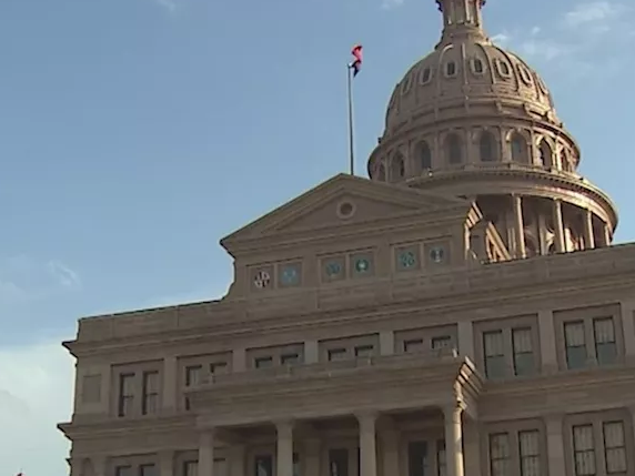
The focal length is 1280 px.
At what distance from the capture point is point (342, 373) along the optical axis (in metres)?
53.0

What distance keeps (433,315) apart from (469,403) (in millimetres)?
5122

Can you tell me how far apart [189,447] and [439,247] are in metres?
14.7

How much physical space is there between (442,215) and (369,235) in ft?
11.7

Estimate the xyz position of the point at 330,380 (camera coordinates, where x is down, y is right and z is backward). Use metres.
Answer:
(5.94, 0.53, -53.36)

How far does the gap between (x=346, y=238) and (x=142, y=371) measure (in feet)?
39.2

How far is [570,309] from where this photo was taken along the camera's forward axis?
54.6 meters

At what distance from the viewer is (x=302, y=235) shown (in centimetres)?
5987

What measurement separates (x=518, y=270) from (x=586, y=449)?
8.34 m

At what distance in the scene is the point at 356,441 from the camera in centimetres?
5536

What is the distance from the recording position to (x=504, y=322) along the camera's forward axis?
5556 cm

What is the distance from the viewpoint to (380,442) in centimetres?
5465

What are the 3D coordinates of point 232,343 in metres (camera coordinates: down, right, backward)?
(4.93, -3.97, -59.63)

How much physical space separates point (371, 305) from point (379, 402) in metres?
6.03

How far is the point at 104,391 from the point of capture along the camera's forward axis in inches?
2426

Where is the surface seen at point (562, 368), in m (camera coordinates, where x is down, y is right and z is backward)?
(5.52, 10.29, -53.88)

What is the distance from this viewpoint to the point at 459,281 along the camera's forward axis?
56.6 m

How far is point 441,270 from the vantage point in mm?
57175
